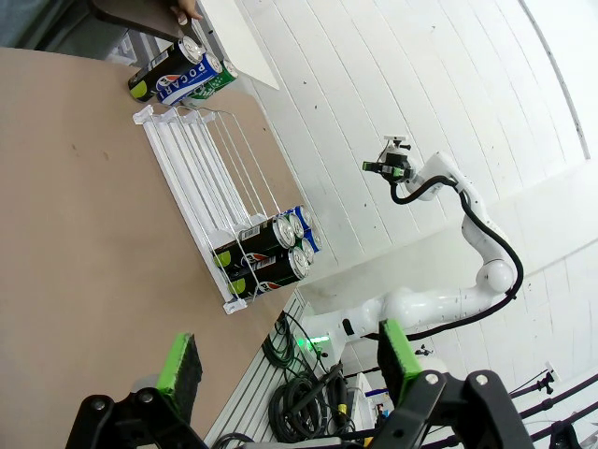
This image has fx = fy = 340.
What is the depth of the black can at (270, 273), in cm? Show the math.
Real size ≈ 14.2 cm
Edges: (229, 291), (306, 259)
Apparent size = √((306 − 229)² + (291 − 259)²) = 83 px
Depth = focal length × real size / apparent size = 340 × 14.2 / 83 = 58.2 cm
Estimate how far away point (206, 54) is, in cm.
54.3
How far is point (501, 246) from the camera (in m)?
0.873
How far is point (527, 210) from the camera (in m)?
1.886
